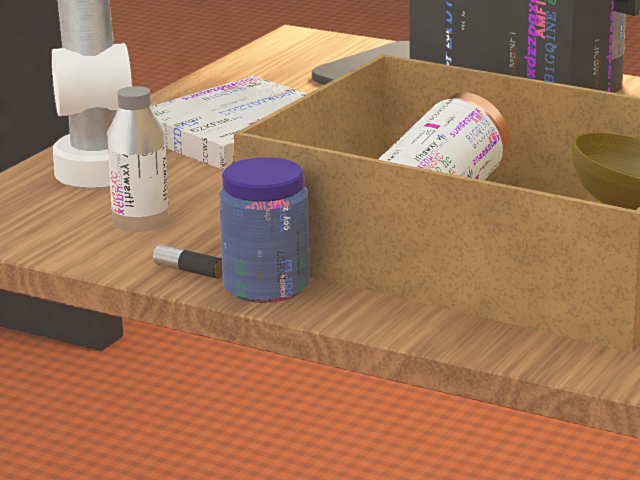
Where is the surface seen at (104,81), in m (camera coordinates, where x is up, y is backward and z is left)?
(0.153, -1.895, 0.207)

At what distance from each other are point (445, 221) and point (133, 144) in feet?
1.071

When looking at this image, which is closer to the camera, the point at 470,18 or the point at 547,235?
the point at 547,235

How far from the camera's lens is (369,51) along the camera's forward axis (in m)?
2.292

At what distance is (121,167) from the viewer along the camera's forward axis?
5.921ft

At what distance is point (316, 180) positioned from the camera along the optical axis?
5.532 ft

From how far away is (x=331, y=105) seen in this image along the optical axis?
184.2cm

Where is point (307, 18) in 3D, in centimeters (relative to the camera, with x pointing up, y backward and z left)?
(55.9, -496.6, 3.2)

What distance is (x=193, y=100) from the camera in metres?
2.085

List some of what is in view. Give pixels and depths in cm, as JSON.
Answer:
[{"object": "jar", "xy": [264, 230], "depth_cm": 164.4}]

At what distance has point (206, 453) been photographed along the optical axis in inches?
114.44

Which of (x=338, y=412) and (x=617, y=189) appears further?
(x=338, y=412)

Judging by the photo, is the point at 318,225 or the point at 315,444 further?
the point at 315,444

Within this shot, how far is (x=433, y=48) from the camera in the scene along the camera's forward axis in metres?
2.199

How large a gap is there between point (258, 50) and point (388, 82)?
445 mm

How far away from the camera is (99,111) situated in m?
1.912

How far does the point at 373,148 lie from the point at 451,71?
11.4 cm

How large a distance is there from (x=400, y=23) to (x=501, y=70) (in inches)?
117.73
